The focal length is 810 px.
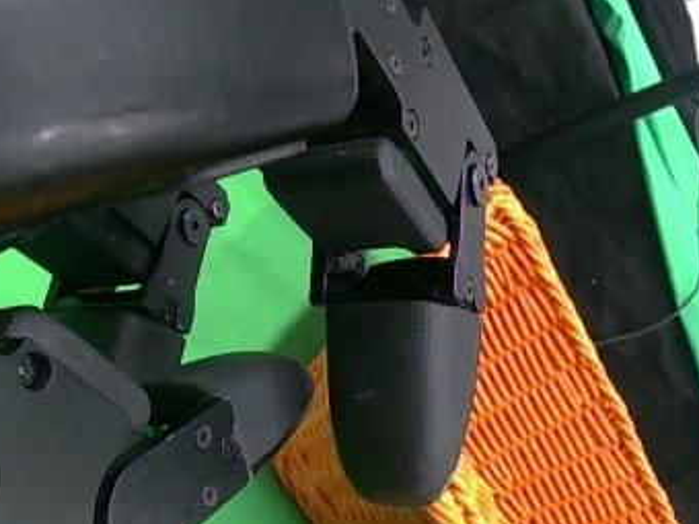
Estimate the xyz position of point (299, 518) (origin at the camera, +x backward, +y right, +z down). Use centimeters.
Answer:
(-31.1, -2.0, 10.2)

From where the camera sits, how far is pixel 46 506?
0.278ft

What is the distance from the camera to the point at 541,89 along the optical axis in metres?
0.783

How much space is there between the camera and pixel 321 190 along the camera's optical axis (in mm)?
123

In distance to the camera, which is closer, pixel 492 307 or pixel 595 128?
pixel 492 307

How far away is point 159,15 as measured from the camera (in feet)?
0.222

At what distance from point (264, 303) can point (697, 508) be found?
0.770 meters

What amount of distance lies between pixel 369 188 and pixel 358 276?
0.073ft

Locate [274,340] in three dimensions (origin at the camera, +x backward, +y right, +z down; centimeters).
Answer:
(-34.0, -3.1, 3.3)

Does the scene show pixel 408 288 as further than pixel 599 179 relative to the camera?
No

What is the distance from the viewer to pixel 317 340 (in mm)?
365

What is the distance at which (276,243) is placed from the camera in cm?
36.7

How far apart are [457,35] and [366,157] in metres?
0.710

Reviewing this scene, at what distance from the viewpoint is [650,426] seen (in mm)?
887

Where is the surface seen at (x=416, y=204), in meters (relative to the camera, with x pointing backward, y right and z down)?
(-0.123, 0.010, -0.008)

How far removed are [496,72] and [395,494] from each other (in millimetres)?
711

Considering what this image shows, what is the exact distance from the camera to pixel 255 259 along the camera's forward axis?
349 millimetres

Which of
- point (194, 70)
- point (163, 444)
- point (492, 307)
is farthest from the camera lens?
point (492, 307)

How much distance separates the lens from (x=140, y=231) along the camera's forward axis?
0.129 m

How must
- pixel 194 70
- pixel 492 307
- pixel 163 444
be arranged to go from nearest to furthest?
pixel 194 70 < pixel 163 444 < pixel 492 307

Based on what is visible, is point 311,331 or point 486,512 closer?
point 311,331

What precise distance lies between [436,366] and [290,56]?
6.0 cm
